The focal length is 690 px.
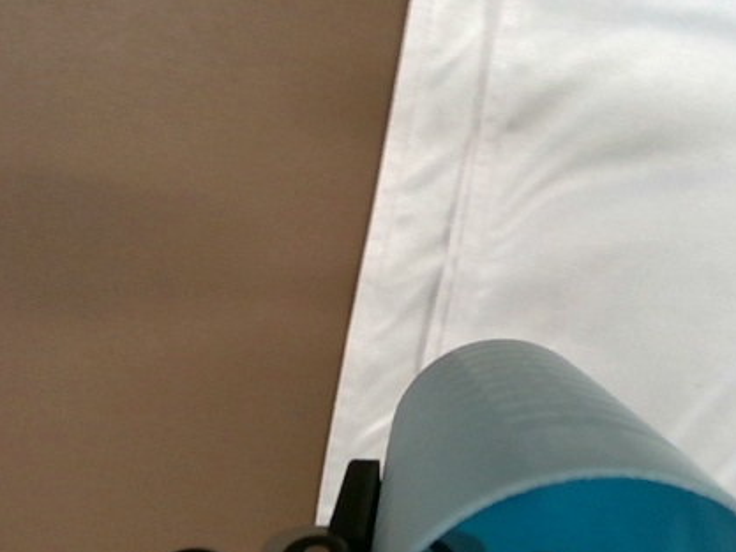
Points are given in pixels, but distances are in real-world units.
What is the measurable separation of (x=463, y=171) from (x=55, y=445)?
10.26 inches

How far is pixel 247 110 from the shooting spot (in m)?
0.334

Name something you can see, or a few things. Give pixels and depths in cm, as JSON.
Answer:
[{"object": "cup", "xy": [563, 510], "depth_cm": 19.1}]

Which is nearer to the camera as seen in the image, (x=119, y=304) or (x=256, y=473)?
(x=119, y=304)

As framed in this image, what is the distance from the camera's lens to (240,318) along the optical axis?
0.366 m

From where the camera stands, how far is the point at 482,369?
0.169 m

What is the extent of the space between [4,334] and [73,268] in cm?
5.0

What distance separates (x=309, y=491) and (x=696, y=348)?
24.1cm

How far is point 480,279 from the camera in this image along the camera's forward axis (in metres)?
0.365

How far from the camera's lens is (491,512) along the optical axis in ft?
0.634

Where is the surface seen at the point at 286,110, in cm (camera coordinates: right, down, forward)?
(-3.9, -8.1, 33.5)

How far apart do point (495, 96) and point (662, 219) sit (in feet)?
0.386

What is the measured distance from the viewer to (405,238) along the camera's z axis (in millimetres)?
357

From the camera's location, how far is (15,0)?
314 mm

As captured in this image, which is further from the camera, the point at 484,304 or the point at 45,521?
the point at 45,521

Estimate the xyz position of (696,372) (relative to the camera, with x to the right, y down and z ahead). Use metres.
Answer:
(0.196, 0.058, 0.393)

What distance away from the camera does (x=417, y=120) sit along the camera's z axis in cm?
33.9

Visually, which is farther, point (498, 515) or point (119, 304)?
point (119, 304)
